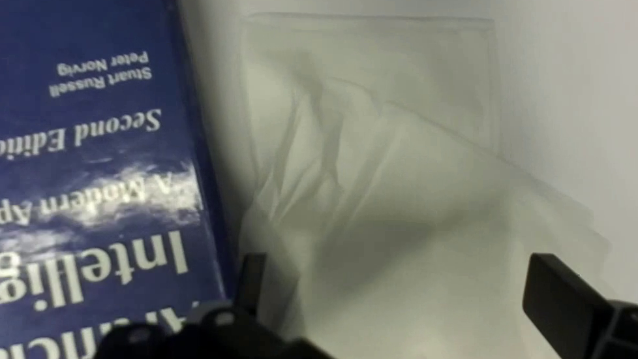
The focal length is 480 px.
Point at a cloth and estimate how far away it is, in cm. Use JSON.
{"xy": [418, 195], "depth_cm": 22.9}
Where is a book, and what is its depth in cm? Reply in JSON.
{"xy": [28, 111], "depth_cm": 16.7}
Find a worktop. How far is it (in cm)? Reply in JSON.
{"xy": [568, 91], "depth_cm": 24.2}
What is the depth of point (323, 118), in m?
0.22
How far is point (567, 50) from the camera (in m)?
0.24
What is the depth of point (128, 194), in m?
0.17
